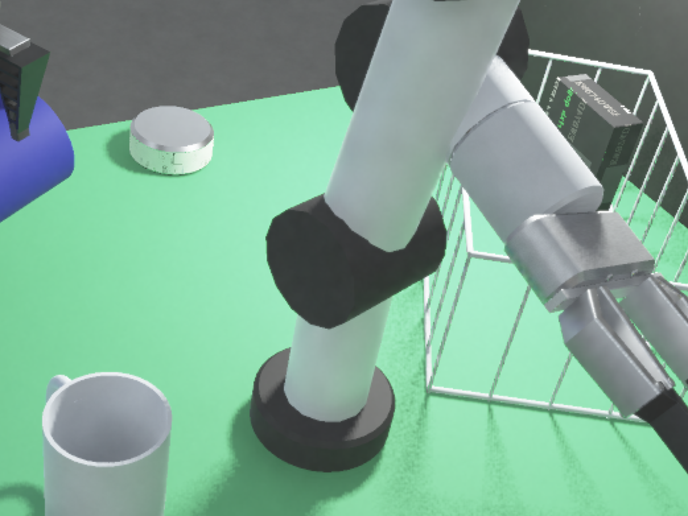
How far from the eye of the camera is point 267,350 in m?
0.898

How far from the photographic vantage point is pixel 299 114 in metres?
1.208

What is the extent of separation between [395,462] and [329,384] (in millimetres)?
99

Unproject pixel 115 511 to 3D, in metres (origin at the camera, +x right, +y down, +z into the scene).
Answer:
(-0.146, 0.162, 0.671)

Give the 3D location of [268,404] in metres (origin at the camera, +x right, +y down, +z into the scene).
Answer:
(-0.058, 0.112, 0.802)

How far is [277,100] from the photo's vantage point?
1.223m

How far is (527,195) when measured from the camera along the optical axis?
0.605 metres

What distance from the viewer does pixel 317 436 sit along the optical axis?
0.785 meters

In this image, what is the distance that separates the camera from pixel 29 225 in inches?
38.48

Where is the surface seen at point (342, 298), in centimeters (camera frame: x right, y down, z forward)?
(-0.1, 2.7, 68.9)

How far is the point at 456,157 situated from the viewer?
0.637 meters

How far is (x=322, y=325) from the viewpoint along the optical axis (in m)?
0.715

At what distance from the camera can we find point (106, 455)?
751 millimetres
